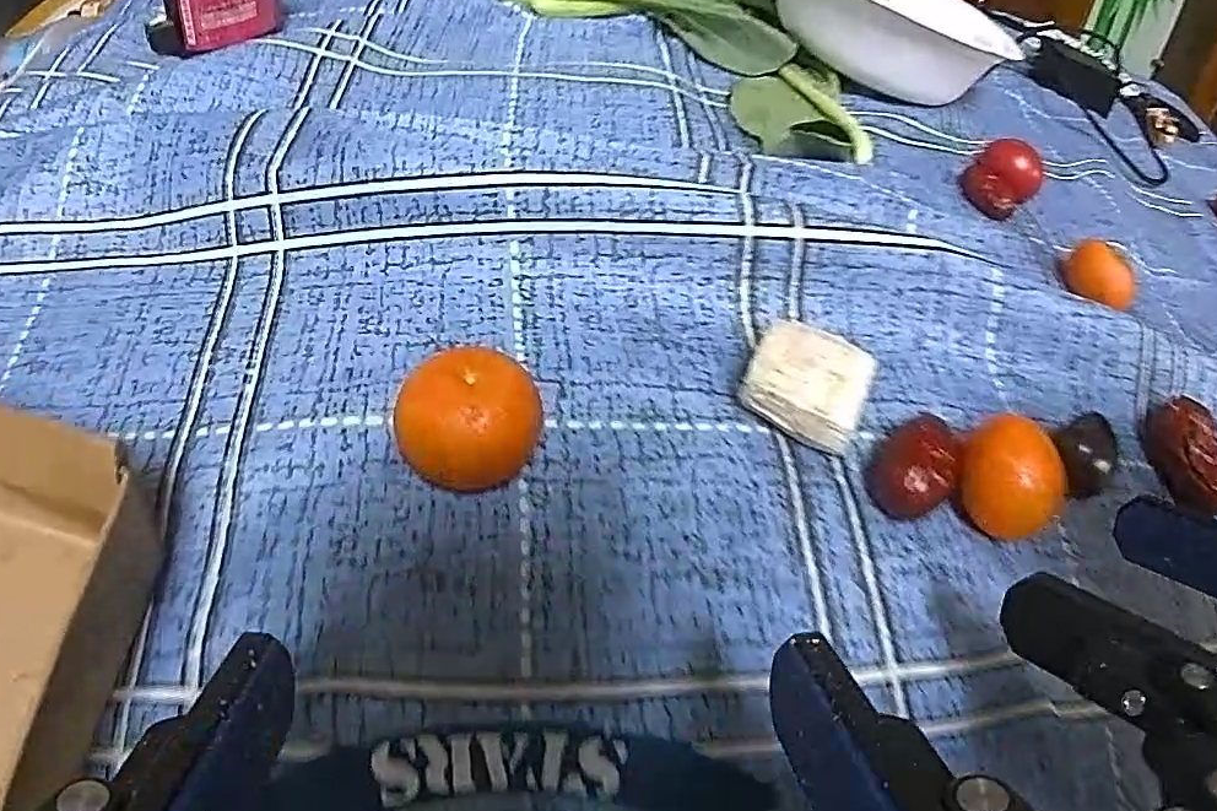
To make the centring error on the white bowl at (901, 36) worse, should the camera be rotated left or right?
left
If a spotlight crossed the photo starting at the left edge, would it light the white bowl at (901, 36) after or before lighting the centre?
after
